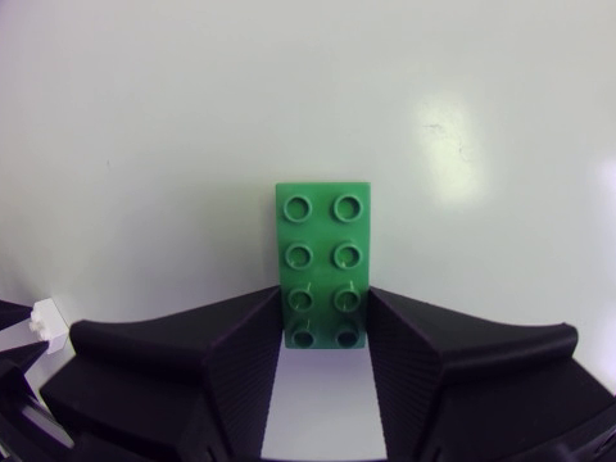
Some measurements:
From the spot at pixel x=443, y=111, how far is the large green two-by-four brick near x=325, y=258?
It comes to 3.2 inches.
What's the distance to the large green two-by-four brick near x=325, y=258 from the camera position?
Approximately 4.2 inches.
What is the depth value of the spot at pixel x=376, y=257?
Looks like 4.8 inches.
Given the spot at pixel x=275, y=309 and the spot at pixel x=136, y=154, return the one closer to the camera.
The spot at pixel x=275, y=309, I think.
